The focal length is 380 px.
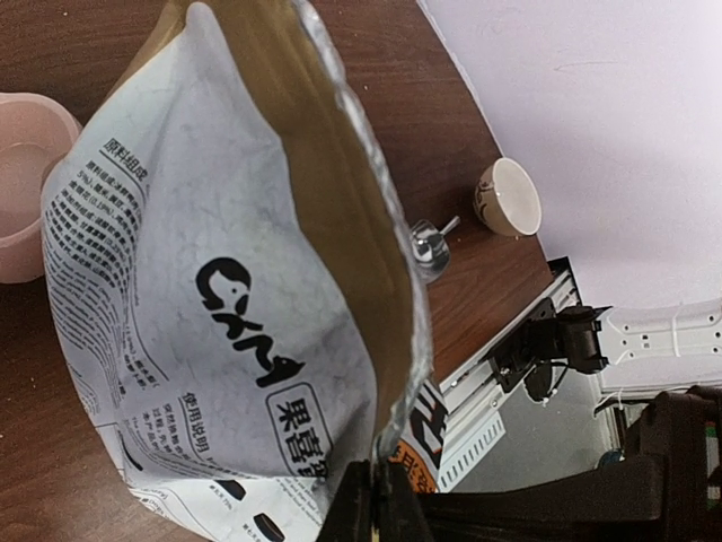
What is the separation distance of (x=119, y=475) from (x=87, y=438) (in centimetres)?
4.0

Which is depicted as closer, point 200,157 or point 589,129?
point 200,157

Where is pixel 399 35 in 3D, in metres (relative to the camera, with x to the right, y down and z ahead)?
(0.048, -0.411, 0.544)

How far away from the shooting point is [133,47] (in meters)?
0.302

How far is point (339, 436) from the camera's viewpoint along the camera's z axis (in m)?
0.101

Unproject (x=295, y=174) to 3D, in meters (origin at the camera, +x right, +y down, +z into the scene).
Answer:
(-0.018, -0.025, 0.087)

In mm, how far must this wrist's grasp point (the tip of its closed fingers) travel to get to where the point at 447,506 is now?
23

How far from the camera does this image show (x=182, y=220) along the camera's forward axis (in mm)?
90

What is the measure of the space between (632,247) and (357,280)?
67.0cm

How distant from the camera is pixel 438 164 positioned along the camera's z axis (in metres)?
0.519

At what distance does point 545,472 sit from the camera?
20.83 inches

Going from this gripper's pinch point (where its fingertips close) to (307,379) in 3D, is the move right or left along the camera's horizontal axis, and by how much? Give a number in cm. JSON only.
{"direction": "left", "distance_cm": 1.8}

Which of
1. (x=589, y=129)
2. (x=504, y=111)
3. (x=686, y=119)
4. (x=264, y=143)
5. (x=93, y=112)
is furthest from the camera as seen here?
(x=504, y=111)

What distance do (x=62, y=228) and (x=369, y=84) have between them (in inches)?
18.23

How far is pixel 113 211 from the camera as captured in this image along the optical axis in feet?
0.364

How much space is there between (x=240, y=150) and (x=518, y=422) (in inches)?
21.52

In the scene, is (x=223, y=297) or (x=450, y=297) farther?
(x=450, y=297)

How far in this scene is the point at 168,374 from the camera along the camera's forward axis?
101 millimetres

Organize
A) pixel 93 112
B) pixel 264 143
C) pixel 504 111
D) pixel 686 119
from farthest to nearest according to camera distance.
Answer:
pixel 504 111, pixel 686 119, pixel 93 112, pixel 264 143

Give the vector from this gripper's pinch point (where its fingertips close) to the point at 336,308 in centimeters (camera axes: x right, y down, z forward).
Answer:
(-1.0, -4.6, 0.1)

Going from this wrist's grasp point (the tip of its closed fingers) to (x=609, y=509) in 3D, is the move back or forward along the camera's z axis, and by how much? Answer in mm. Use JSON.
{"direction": "back", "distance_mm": 21}

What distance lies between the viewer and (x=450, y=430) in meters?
0.436

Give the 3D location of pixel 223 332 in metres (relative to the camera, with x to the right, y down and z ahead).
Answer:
(-0.039, 0.014, 0.096)

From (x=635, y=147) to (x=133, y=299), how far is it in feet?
2.243

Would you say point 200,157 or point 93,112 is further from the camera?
point 93,112

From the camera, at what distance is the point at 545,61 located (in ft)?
1.791

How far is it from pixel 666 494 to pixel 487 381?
0.435 meters
